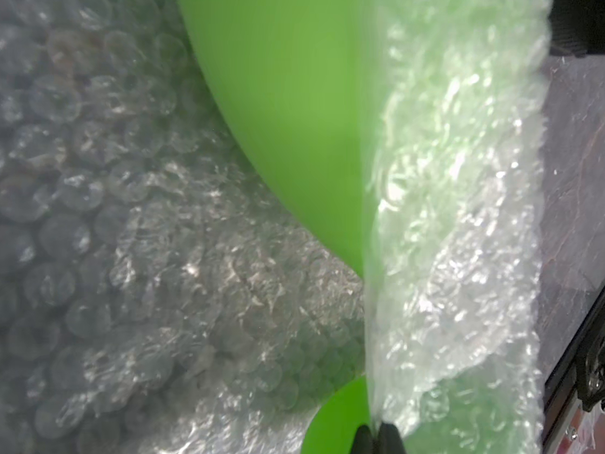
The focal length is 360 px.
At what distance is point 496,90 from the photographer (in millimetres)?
54

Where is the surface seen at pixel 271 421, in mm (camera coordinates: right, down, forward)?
(-10, 66, 137)

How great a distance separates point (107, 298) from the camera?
107mm

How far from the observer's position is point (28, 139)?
96mm

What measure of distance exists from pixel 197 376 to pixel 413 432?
69mm

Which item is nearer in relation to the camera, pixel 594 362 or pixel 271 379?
pixel 271 379

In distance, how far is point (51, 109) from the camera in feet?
0.318

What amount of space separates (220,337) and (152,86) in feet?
0.235

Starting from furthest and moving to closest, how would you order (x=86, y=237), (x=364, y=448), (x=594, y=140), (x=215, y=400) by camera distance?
(x=594, y=140) → (x=215, y=400) → (x=86, y=237) → (x=364, y=448)

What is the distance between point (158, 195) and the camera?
0.361ft

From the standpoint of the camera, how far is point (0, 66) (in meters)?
0.092

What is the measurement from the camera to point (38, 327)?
100 millimetres

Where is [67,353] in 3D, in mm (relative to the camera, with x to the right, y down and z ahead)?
(-56, 29, 103)

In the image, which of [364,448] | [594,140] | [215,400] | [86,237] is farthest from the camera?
[594,140]

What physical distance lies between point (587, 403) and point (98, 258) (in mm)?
406

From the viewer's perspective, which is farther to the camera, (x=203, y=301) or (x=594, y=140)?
(x=594, y=140)

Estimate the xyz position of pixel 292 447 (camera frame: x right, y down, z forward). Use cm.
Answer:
(-0.3, 7.9, 14.2)

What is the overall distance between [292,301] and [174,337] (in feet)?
0.129

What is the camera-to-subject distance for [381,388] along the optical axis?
0.261 feet

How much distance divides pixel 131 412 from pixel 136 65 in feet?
0.288

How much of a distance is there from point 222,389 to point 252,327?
20mm

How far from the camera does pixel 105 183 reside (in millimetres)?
104

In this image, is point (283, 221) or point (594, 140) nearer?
point (283, 221)
